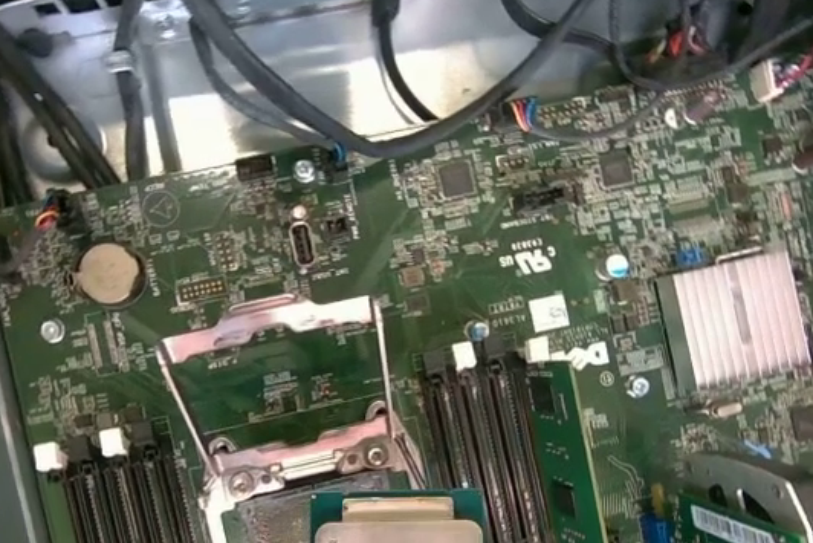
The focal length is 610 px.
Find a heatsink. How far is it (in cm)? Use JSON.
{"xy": [731, 314], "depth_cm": 20.9}
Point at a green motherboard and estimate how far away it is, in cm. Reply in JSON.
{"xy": [527, 265], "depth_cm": 21.5}
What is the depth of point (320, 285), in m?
0.21
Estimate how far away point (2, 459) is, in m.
0.19
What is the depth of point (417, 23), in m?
0.23
